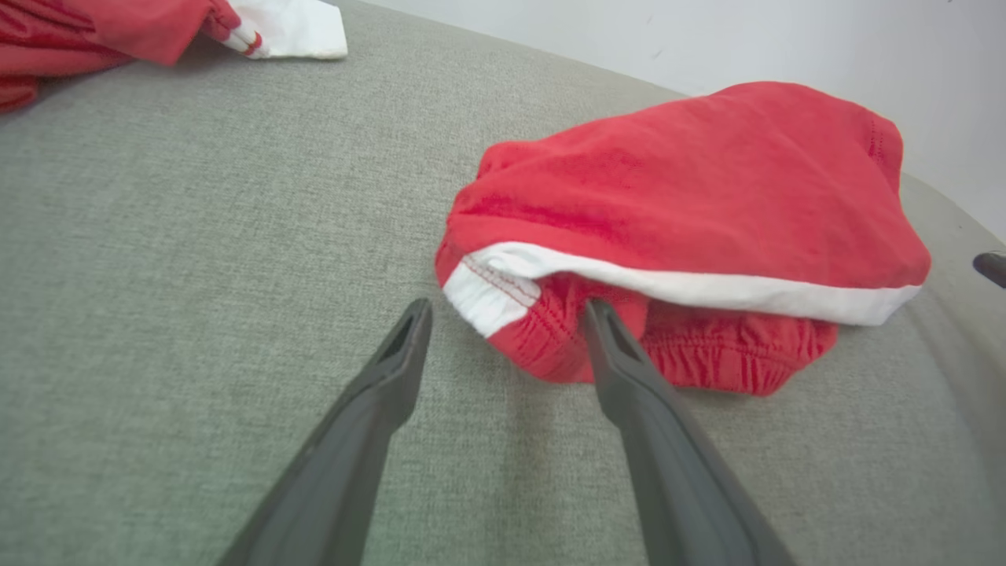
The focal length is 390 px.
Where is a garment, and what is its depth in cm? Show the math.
Pixel: (703, 209)
Edges: (645, 110), (713, 387)
Size in the image = sqrt((713 - 645)**2 + (387 - 110)**2) = 285 px
True size ~ 9.8 cm
Distance from the camera = focal length * true size / size in the image = 390 * 9.8 / 285 = 13.4 cm
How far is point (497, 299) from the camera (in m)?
0.10
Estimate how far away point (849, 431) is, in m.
0.14
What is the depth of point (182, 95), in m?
0.16
